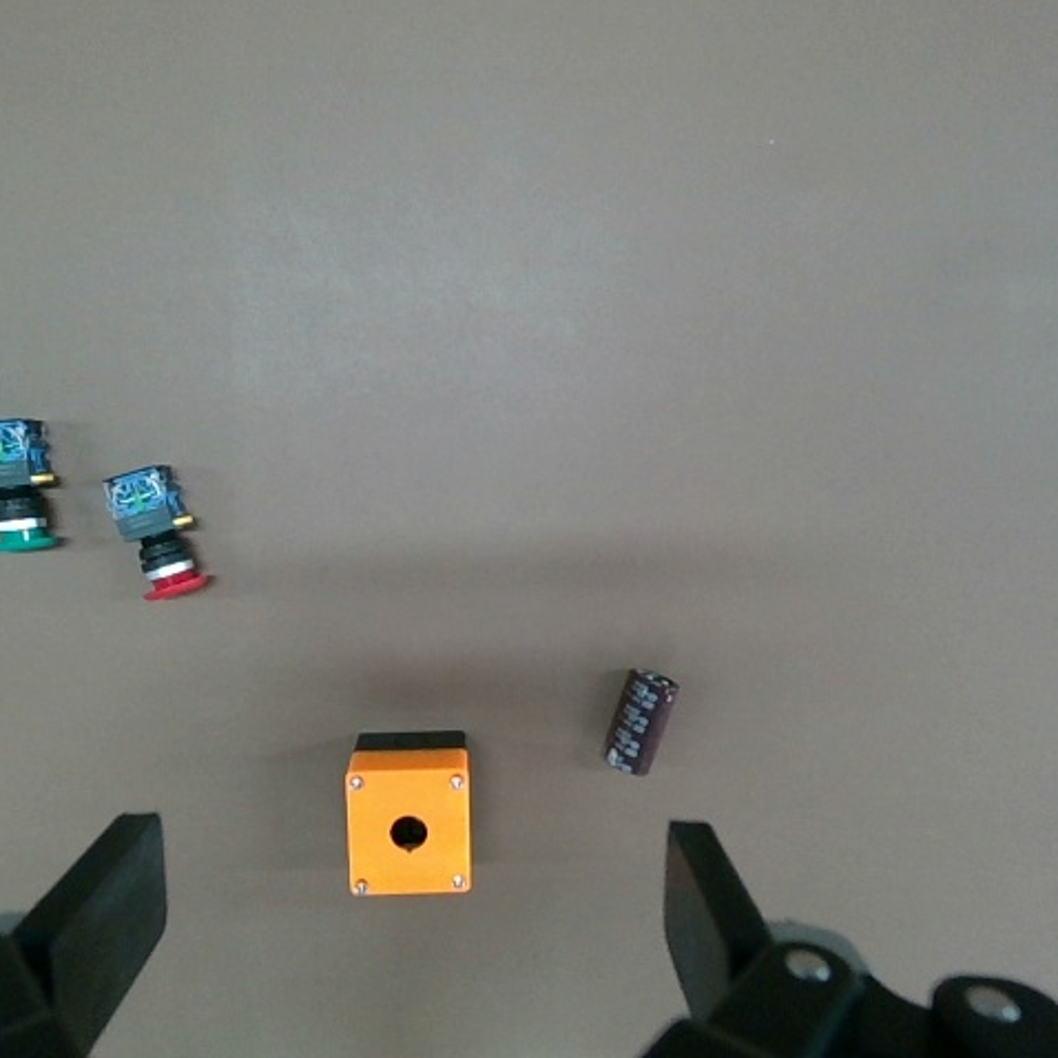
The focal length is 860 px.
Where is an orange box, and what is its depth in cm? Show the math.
Location: (408, 780)
Edge pixels: (406, 734), (411, 893)
Size in the image = sqrt((411 - 406)^2 + (893 - 734)^2) = 159 px
Actual size ≈ 9.5 cm
Depth = focal length * actual size / size in the image = 860 * 9.5 / 159 = 51.4 cm
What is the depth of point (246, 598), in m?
0.545
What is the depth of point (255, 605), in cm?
54.6
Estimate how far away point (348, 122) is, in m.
0.504
